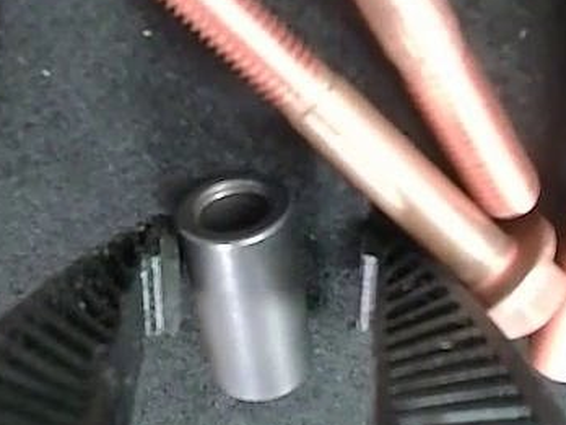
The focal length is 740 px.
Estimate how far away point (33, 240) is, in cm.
14.8
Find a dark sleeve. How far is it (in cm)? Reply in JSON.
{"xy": [249, 305], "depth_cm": 12.2}
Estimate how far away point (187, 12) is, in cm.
10.9
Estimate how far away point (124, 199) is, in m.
0.140
